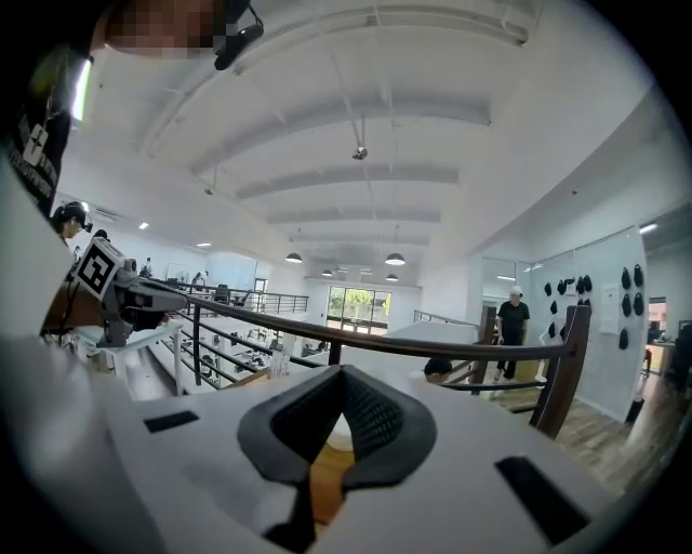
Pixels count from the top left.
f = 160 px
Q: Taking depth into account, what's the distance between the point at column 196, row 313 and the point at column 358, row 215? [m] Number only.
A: 4.17
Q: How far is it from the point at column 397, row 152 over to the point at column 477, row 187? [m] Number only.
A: 1.39
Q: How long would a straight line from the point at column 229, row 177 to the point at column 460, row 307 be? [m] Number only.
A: 5.77
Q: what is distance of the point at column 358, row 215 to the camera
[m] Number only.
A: 4.34
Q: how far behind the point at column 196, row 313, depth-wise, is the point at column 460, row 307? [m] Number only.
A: 1.71
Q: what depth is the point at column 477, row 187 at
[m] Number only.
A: 1.84
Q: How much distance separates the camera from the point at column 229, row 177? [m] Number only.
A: 2.95
